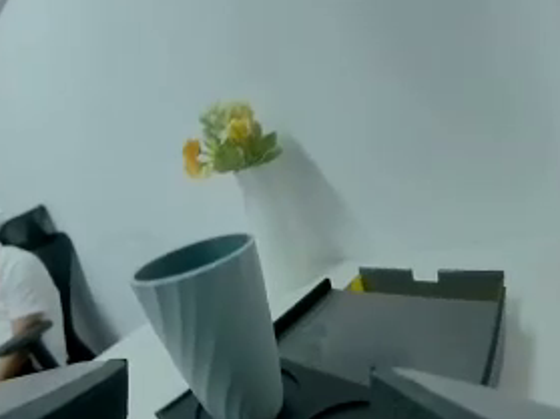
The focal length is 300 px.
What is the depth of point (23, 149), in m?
1.219
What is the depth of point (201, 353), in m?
0.158
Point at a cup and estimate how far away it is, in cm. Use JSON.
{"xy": [217, 331], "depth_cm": 15.5}
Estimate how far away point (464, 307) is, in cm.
24.8
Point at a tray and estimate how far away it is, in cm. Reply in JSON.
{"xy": [398, 331], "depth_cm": 24.5}
